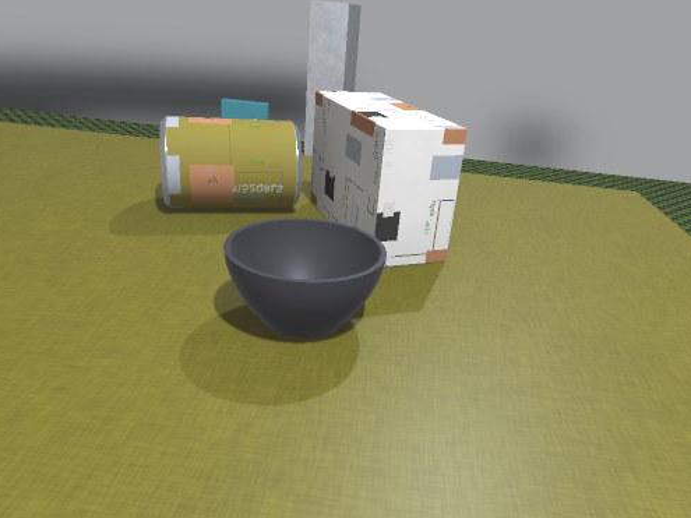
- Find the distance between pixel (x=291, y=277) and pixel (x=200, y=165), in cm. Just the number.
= 15
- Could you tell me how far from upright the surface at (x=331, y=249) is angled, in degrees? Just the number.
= 20
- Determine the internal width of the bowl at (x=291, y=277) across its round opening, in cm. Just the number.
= 8
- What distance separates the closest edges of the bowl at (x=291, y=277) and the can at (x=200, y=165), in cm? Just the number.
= 12
